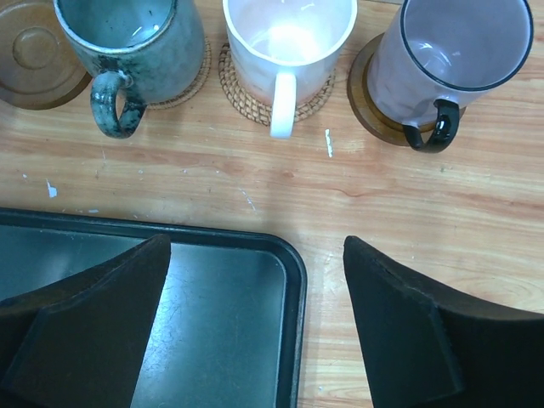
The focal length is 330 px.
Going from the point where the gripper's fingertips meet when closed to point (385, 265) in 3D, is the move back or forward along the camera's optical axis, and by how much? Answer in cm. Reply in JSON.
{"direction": "back", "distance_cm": 4.3}

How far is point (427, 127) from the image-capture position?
0.963 ft

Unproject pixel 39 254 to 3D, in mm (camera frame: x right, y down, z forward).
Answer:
(-201, 46, 286)

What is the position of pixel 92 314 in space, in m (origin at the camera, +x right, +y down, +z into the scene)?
(-0.046, 0.029, 0.085)

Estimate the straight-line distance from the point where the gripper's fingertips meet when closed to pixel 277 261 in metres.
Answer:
0.145

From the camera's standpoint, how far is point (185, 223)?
293mm

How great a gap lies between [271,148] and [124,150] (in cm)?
13.3

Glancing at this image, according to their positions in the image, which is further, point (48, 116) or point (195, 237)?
point (48, 116)

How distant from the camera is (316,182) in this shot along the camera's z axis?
29.9 centimetres

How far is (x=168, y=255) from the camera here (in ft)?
0.498

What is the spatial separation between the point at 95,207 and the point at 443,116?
0.288 meters

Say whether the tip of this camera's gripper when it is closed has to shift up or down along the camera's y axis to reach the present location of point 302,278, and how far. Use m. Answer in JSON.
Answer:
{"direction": "down", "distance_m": 0.043}

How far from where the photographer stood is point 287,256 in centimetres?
27.4

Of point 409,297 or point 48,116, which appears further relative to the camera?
point 48,116

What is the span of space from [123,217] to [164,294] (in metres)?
0.077

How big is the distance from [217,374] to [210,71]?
269mm

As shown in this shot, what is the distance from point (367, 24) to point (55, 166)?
12.58 inches

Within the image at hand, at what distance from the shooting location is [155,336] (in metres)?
0.282

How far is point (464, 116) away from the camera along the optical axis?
1.013 ft

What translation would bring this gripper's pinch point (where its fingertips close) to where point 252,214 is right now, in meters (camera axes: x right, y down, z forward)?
(-0.008, -0.008, 0.146)

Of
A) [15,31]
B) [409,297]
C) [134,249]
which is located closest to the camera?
[409,297]

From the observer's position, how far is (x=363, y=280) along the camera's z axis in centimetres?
11.9

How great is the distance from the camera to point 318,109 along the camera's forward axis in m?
0.304

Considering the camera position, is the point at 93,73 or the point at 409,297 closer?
the point at 409,297

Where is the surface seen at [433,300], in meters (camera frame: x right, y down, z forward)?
(0.039, 0.023, 0.078)

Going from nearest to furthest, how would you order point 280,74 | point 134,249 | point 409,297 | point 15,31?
point 409,297 < point 134,249 < point 280,74 < point 15,31

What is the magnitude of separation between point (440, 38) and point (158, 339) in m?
0.352
